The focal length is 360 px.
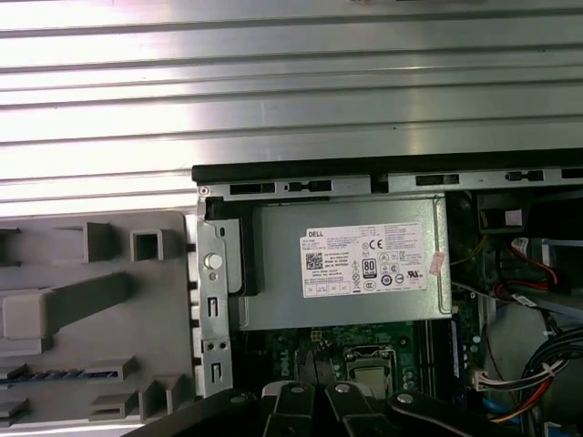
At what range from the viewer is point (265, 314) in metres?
0.222

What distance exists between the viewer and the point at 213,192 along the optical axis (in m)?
0.215

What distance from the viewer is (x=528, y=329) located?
1.239 ft

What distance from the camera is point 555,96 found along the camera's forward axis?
0.393 meters

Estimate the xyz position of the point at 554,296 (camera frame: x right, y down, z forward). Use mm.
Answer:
(216, 60, 291)

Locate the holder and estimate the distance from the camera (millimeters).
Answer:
[91, 310], 302 millimeters

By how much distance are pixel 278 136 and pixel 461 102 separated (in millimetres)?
204

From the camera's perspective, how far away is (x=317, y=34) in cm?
38.9

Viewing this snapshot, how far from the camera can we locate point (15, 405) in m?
0.352

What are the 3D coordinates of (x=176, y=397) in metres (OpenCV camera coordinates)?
(-0.109, 0.167, 0.344)

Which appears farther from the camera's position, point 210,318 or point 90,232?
point 90,232

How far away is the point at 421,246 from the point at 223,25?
318 millimetres

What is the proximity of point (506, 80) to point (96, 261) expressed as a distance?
1.578ft

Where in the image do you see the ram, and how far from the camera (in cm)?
(56,374), 35.7 cm

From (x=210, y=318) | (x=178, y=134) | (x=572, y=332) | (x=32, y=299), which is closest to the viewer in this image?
(x=210, y=318)

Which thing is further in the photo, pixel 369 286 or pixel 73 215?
pixel 73 215

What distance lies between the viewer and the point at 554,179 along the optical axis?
0.721ft

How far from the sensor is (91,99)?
0.381 m

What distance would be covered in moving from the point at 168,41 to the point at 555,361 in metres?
0.487
